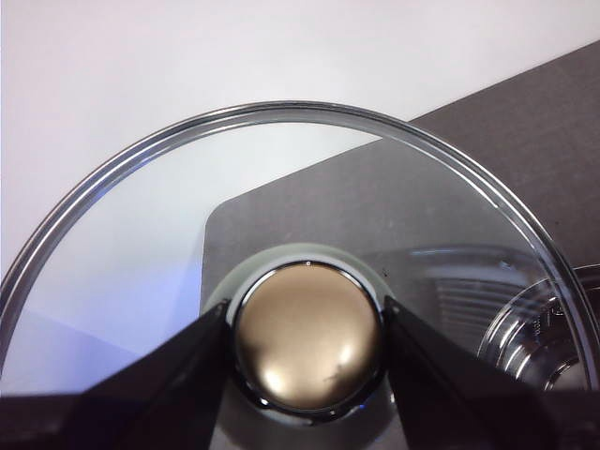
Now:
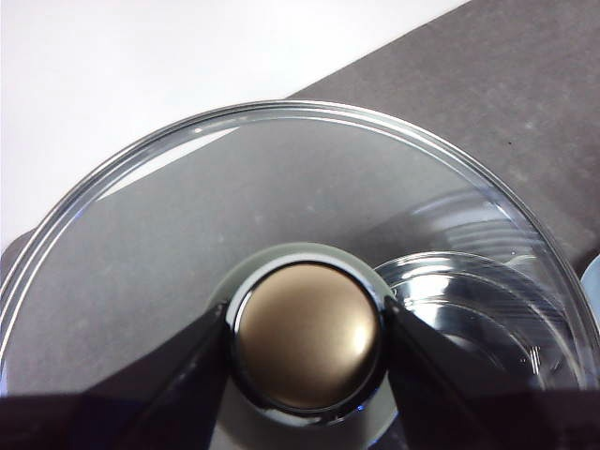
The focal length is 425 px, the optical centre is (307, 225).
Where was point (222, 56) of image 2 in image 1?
[420, 49]
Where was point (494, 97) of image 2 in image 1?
out of view
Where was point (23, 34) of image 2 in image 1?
[257, 27]
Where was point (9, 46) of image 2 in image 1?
[245, 37]
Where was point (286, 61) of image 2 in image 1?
[485, 55]
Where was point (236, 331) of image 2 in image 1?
moved
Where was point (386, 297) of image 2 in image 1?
on the gripper
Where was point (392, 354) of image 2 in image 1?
on the gripper
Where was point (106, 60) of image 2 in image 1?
[317, 52]
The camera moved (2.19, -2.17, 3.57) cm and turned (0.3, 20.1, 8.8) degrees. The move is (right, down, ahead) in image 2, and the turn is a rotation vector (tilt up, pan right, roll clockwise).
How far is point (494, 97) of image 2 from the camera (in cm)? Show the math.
Match in image 1: out of view, so can't triangulate
Depth by eye ≈ 64.8 cm
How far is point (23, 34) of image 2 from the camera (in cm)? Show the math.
Match in image 1: (257, 27)
Lens distortion: small
With the camera's turn undone = (257, 27) rotated by (-0.3, -20.1, -8.8) degrees = (58, 28)
Shift in x = 58 - 23 = 35 px
Pixels from centre = 58 - 307 = -249 px
Depth = (focal length · move right - pixels from centre · move ahead) / shift = (425 · 2.19 - (-249) · 3.57) / 35 = (930.75 - (-888.93)) / 35 = 1819.68 / 35 = 52.0 cm
